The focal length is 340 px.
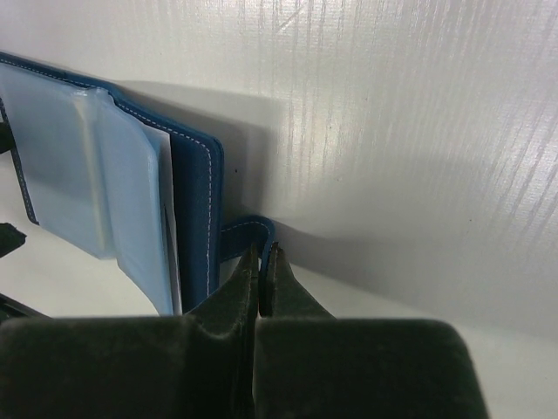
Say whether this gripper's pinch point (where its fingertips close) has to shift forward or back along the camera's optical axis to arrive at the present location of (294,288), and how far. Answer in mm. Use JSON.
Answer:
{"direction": "back", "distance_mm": 51}

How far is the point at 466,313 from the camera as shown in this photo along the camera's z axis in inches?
5.02

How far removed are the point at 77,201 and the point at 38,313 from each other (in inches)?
7.74

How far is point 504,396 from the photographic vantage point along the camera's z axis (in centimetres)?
13.7

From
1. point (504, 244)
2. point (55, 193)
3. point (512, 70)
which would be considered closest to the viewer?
point (512, 70)

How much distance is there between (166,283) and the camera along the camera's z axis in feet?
0.482

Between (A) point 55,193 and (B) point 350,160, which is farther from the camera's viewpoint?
(A) point 55,193

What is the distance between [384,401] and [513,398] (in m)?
0.148

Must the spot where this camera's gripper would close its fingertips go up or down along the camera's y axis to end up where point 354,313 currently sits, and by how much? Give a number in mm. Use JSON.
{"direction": "down", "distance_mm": 25}

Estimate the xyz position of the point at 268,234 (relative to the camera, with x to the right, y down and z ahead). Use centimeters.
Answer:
(-0.6, 1.0, 14.5)

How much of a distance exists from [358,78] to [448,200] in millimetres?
49

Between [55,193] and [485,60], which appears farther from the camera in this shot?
[55,193]

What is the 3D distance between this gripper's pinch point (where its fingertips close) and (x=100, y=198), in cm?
8.8

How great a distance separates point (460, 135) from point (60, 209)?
197 mm

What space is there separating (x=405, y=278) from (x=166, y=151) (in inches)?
4.00

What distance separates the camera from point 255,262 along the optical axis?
125mm

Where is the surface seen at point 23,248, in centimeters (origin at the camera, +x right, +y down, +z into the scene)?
(-19.7, 2.8, 25.9)

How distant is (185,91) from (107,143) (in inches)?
1.61

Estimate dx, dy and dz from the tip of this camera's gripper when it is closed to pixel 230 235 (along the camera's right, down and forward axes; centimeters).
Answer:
(-1.6, -0.9, 0.2)

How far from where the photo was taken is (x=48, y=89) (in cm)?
15.0

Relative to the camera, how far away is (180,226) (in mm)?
138

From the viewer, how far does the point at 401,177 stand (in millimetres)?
115

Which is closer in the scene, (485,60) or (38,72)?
(485,60)

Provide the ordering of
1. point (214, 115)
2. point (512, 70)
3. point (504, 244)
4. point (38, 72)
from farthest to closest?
point (38, 72) → point (214, 115) → point (504, 244) → point (512, 70)

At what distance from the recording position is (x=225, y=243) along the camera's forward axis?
15.2 cm

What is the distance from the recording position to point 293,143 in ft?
0.412

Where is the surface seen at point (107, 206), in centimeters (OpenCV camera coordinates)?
(-8.6, -0.2, 16.9)
